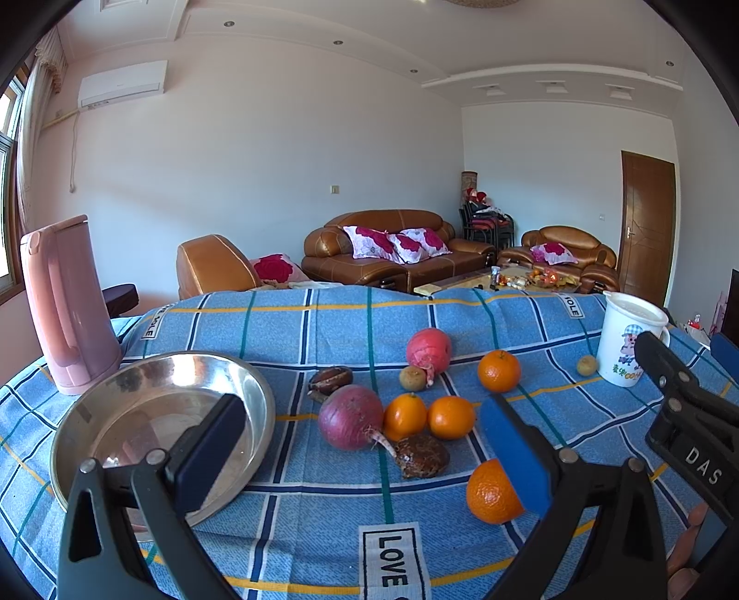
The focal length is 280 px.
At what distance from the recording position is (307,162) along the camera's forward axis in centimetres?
244.3

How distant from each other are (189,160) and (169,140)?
276 mm

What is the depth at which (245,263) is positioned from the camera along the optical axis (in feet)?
3.969

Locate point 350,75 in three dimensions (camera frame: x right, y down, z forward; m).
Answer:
(-0.125, -2.740, 2.346)

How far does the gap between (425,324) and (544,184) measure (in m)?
4.160

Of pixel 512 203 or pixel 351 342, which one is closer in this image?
pixel 351 342

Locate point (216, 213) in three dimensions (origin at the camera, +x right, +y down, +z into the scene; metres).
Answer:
(-1.230, -0.864, 2.065)

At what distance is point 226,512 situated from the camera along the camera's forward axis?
0.465 feet

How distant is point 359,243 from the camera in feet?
7.896

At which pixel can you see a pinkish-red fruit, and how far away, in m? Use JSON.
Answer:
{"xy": [428, 350], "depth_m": 0.279}

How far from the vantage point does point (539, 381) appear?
0.879 feet

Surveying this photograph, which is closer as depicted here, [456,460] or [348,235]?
[456,460]

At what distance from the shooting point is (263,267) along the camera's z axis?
1882 mm

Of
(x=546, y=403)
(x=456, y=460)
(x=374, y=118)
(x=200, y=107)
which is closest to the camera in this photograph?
(x=456, y=460)

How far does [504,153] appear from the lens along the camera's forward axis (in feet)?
11.113

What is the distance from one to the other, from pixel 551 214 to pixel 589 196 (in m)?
0.671

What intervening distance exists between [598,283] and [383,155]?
9.281 ft

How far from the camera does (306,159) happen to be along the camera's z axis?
95.54 inches

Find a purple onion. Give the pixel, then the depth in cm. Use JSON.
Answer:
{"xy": [350, 417], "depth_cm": 19.0}
